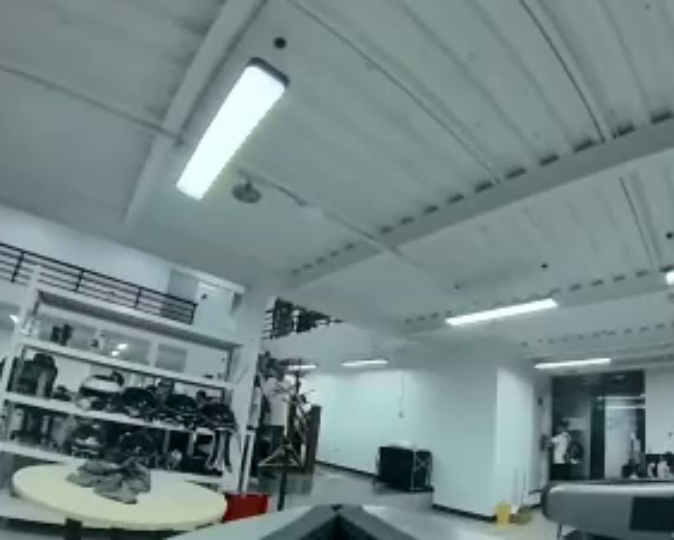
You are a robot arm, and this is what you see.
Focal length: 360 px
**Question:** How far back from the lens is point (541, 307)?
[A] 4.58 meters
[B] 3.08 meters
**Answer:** B

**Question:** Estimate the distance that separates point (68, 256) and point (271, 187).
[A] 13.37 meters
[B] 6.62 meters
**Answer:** B

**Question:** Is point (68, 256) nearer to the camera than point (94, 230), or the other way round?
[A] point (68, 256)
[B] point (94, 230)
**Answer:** B

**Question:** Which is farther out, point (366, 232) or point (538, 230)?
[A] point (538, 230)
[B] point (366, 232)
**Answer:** B

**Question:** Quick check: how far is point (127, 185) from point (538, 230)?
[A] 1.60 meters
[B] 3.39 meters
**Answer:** B

